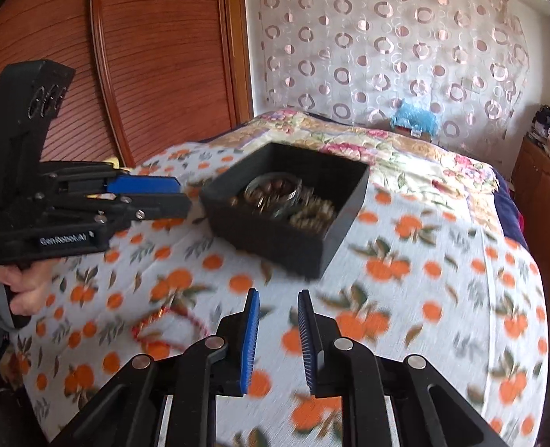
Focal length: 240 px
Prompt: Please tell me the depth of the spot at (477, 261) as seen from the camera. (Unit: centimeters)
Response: approx. 19.3 cm

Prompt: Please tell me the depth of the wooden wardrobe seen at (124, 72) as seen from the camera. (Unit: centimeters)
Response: approx. 65.2 cm

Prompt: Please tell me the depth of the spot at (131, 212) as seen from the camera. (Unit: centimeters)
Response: approx. 12.8 cm

